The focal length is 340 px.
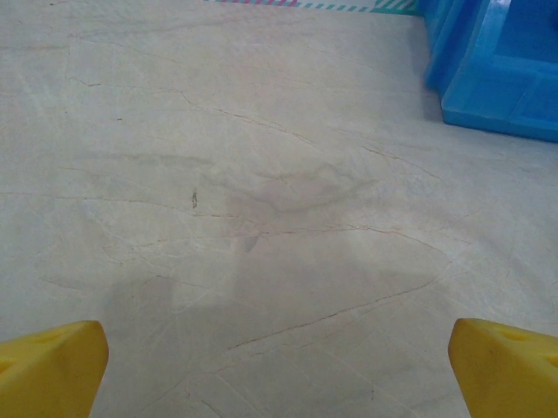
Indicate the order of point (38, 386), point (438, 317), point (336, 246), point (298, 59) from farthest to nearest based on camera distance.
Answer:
point (298, 59) > point (336, 246) > point (438, 317) > point (38, 386)

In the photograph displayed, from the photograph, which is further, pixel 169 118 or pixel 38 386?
pixel 169 118

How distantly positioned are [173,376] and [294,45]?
0.274 m

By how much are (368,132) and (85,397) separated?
21.0 centimetres

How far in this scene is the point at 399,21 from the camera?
34.2cm

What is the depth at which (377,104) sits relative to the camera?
0.830 ft

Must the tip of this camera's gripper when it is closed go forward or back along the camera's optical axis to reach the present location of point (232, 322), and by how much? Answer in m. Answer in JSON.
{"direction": "forward", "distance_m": 0.056}

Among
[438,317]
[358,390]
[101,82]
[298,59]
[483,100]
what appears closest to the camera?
[358,390]

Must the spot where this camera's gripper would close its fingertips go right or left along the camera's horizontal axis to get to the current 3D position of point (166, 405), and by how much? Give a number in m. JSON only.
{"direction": "left", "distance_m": 0.042}

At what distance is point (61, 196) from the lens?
185 mm

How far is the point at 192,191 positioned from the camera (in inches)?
7.59

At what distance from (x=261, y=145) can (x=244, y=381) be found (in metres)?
0.137

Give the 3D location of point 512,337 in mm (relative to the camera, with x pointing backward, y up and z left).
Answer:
(-78, -29, -55)

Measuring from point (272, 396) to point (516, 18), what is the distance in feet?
1.382

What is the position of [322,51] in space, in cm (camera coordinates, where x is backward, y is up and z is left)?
(-29.6, 13.8, -4.2)

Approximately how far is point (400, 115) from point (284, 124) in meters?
0.086

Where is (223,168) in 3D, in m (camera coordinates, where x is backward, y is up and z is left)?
(-0.205, 0.025, 0.030)

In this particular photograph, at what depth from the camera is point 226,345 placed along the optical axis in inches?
5.63

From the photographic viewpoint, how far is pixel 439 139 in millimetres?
232

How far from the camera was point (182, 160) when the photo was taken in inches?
8.14

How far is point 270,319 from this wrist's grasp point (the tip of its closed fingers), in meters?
0.060

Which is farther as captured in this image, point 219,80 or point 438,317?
point 219,80

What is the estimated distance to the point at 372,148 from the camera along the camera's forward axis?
8.78 inches

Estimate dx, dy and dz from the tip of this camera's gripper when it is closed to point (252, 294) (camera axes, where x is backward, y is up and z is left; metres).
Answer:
(-0.065, -0.004, 0.011)

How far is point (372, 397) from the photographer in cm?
13.4

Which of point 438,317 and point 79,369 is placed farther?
point 438,317
